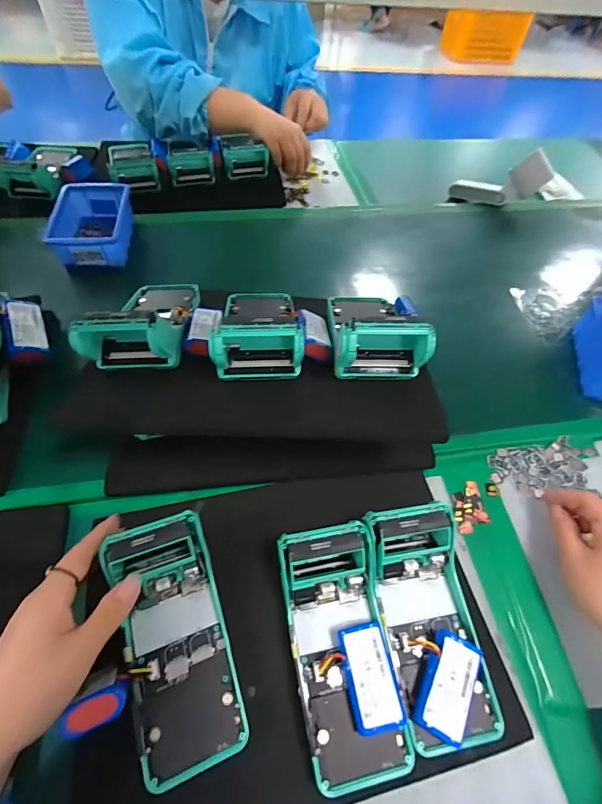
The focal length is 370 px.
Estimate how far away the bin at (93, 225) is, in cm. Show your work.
Opposite edges: (44, 230), (133, 230)
Real size ≈ 13.4 cm
Size in pixels = 133 - 44 = 89 px
Distance from the camera = focal length * real size / size in pixels = 370 * 13.4 / 89 = 55.7 cm
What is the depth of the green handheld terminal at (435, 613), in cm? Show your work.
Opposite edges: (402, 508), (462, 749)
Real size ≈ 20.7 cm
Size in pixels = sqrt((462 - 402)^2 + (749 - 508)^2) = 248 px
Distance from the camera = focal length * real size / size in pixels = 370 * 20.7 / 248 = 30.9 cm
